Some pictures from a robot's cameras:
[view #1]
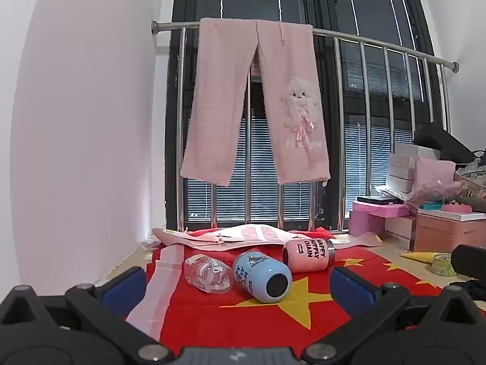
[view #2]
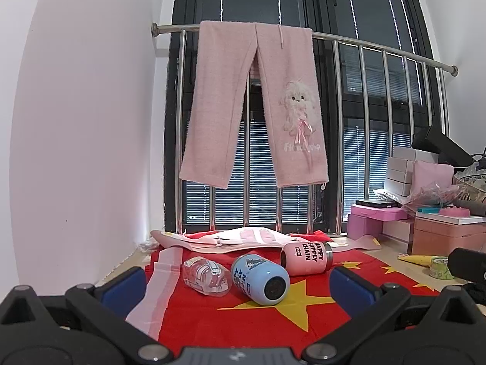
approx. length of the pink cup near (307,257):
13.1 cm
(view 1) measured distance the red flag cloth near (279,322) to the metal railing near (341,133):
92.5 cm
